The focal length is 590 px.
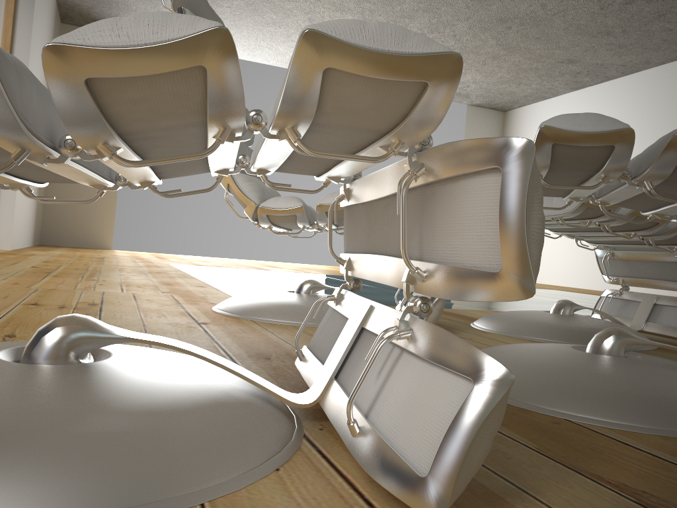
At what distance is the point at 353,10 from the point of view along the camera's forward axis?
18.0ft

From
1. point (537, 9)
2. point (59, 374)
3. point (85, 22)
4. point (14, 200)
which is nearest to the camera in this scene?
point (59, 374)

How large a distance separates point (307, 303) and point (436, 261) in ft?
3.70

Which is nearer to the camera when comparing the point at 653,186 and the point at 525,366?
the point at 653,186

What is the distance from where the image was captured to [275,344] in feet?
3.97

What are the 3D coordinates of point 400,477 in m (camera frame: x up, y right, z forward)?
(-0.18, 0.05, 0.45)

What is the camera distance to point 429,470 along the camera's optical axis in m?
0.43

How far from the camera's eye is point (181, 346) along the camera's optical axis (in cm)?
65

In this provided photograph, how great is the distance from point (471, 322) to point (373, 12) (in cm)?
422

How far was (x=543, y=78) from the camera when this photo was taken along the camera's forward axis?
22.8 feet

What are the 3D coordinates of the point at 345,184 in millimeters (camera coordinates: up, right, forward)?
(75, 10, 849)

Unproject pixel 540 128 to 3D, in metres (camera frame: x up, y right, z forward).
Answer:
(0.15, 0.28, 0.80)

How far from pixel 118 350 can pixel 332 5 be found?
5230 mm

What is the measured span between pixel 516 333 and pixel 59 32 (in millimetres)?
6439

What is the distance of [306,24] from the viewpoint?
5.89 metres

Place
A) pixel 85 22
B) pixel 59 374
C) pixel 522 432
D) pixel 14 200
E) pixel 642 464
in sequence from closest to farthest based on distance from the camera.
1. pixel 59 374
2. pixel 642 464
3. pixel 522 432
4. pixel 14 200
5. pixel 85 22

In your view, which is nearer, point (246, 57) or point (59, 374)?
point (59, 374)

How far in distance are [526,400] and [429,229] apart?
436 mm

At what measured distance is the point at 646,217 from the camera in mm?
1611

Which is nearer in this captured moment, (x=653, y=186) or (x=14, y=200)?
(x=653, y=186)

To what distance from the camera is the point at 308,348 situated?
889 mm

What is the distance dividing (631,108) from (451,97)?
698 centimetres

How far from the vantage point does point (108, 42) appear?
1.27 ft
